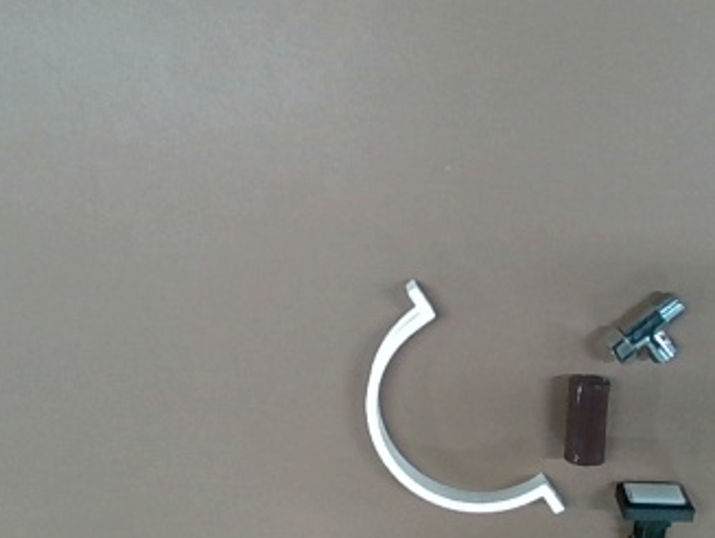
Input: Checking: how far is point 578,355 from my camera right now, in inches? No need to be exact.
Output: 24 in
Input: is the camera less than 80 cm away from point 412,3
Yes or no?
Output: yes
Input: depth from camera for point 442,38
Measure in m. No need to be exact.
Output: 0.58 m
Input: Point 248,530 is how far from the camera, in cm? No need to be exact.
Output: 65 cm
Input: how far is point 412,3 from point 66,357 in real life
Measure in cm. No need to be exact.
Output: 36 cm
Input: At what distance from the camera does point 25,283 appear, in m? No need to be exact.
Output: 0.63 m
